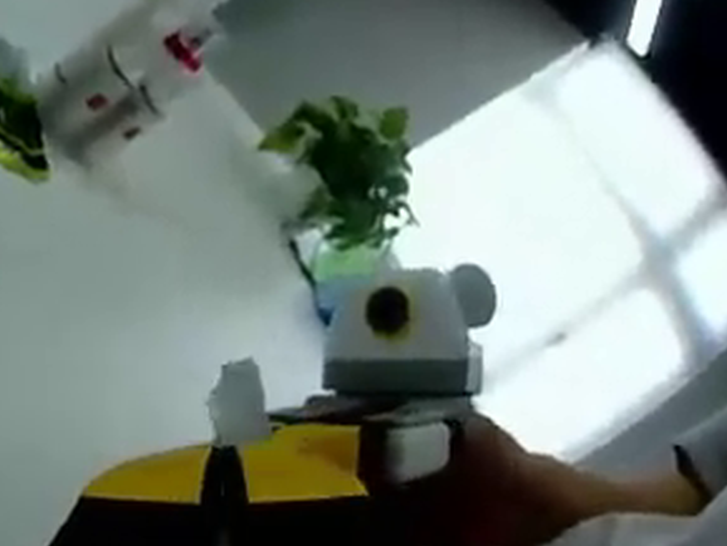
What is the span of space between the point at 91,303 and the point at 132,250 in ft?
0.341

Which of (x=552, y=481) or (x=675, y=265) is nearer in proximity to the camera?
(x=552, y=481)

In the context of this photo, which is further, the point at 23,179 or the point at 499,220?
the point at 499,220

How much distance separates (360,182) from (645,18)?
1802 millimetres

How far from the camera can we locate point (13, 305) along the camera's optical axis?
245 mm

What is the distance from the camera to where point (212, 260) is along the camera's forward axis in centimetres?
60.9

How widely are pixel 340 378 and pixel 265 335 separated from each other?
0.416m

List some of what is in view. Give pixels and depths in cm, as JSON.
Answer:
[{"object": "sachet", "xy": [242, 406], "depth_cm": 13.1}, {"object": "potted plant", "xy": [345, 177], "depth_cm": 115.3}]

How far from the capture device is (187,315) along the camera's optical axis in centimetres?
46.5

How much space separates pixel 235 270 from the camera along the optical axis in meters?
0.678

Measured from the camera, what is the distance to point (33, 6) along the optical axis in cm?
44.1

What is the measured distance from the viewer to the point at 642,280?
2312mm

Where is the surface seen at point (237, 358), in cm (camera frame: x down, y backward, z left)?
(8.8, -52.8, 12.5)

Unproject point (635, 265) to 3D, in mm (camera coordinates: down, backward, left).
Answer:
(6, -2332, -1323)

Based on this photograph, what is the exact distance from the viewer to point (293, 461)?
100 mm

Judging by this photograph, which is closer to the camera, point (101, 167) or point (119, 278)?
point (119, 278)

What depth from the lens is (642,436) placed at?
216.4 cm

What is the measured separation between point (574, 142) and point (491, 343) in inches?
42.03
